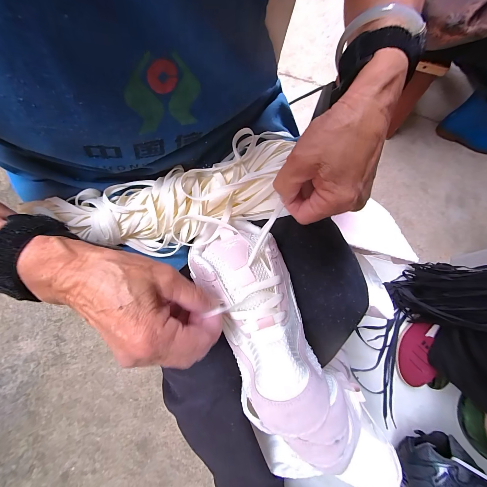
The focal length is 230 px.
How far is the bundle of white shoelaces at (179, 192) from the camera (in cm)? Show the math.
Opposite edges: (57, 220), (293, 138)
Physical size ≈ 29.3 cm
Size in pixels = √((293 - 57)² + (220 - 138)²) = 250 px
Depth = focal length × physical size / size in pixels = 230 × 29.3 / 250 = 27.0 cm
